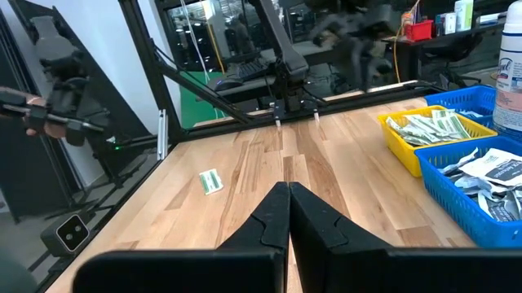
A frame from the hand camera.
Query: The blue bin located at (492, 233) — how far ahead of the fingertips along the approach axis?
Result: About 93 millimetres
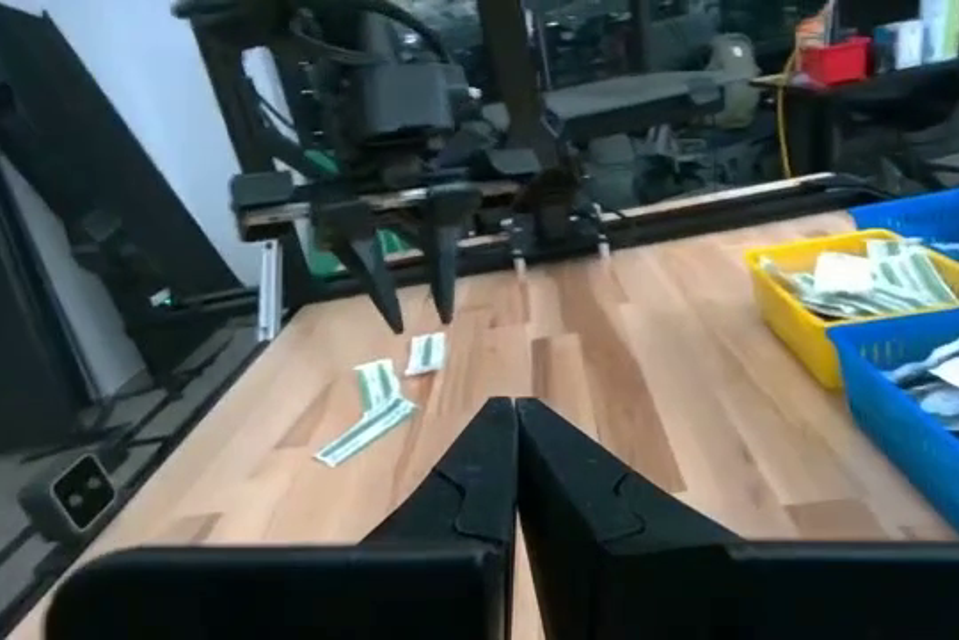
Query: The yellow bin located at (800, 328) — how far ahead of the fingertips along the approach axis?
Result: About 264 millimetres
